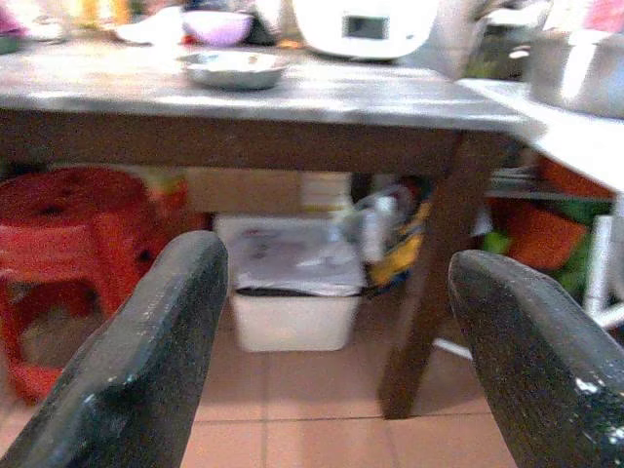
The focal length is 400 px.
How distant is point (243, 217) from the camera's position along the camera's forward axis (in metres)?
1.059

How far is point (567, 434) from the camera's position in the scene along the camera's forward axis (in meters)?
0.061

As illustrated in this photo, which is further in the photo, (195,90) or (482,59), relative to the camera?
(482,59)

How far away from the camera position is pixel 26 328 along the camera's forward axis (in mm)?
1012

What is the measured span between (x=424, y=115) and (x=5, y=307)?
32.84 inches

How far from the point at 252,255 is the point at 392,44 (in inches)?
22.27

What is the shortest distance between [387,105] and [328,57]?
0.393m

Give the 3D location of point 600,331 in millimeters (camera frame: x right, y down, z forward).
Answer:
(47, 17, 66)

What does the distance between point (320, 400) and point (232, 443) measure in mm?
219

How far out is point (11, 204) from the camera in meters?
0.749

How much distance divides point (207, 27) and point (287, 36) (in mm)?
239

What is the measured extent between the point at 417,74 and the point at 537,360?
77.3cm

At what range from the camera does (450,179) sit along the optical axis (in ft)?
1.930

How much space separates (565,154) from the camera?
1.698ft

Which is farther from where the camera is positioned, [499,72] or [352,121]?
[499,72]

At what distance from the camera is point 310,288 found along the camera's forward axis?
90.9 centimetres

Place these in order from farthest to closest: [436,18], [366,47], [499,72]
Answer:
[436,18], [499,72], [366,47]

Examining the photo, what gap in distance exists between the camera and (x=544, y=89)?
2.062 ft

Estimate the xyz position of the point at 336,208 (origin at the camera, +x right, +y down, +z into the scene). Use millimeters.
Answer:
(59, -69, 1139)

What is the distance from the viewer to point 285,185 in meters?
1.053

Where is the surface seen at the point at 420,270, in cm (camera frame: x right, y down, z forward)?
(18.5, 6.8, 70.2)

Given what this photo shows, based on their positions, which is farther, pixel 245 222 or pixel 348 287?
pixel 245 222

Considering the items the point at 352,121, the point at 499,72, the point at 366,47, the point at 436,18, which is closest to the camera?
the point at 352,121
